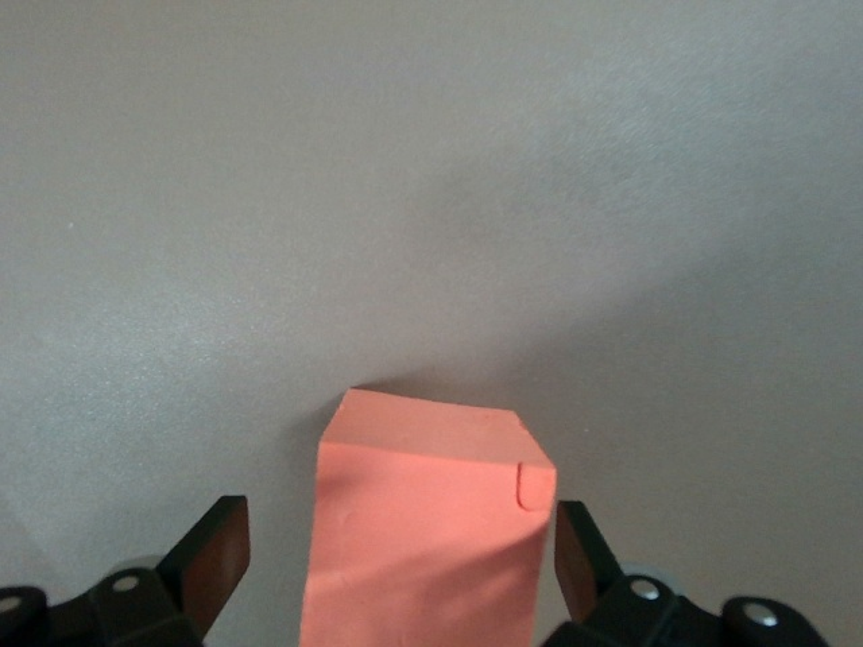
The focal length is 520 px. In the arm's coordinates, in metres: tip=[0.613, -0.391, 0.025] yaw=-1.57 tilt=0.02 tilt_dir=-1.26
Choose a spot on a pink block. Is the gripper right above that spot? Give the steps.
Pink block: at (436, 492)
Spot straight below the gripper: (402, 526)
Error right in the picture ≈ 0.010 m
Error up in the picture ≈ 0.022 m
Picture right, in the arm's axes = (cos(yaw), sin(yaw)) = (cos(-1.57), sin(-1.57)) = (0.001, -1.000)
Picture up, in the arm's axes = (-sin(yaw), cos(yaw)) = (1.000, 0.001)
Move = error right · picture right + error up · picture up = 0.010 · (0.001, -1.000) + 0.022 · (1.000, 0.001) = (0.022, -0.010) m
Goal = tip + move = (0.613, -0.391) + (0.022, -0.010) = (0.635, -0.401) m
Distance to move = √(0.022² + (-0.010)²) = 0.024 m
Lined up (within 0.02 m)? 0.024 ≥ 0.02, so no
